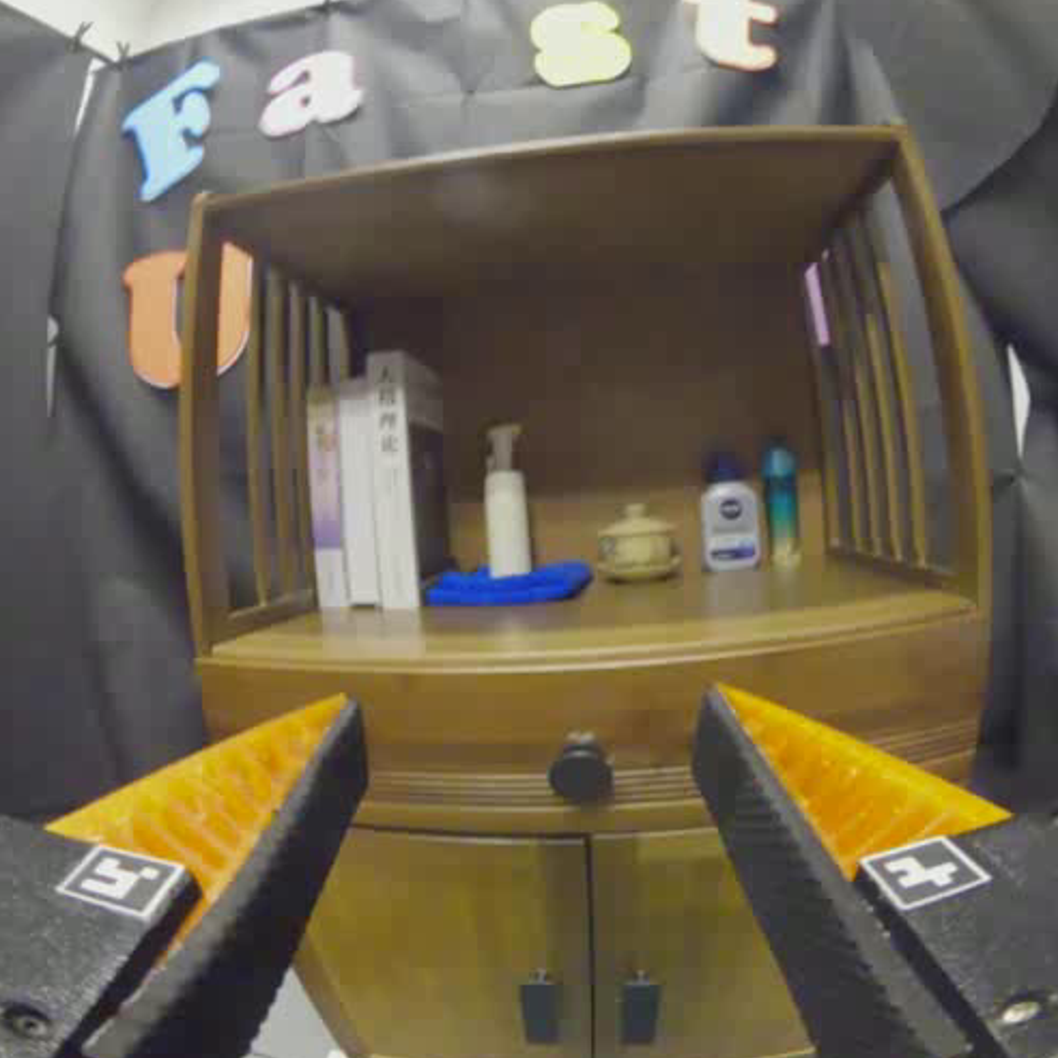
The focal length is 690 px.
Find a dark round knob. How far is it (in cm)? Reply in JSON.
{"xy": [583, 775], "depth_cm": 33.9}
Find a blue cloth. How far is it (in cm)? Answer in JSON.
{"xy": [555, 581], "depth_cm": 62.2}
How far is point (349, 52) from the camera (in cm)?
129.5
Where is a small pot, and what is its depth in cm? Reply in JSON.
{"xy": [641, 553], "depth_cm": 66.6}
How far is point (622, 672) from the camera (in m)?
0.386
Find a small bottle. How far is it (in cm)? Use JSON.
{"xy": [506, 499], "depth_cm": 71.2}
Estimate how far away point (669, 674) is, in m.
0.383
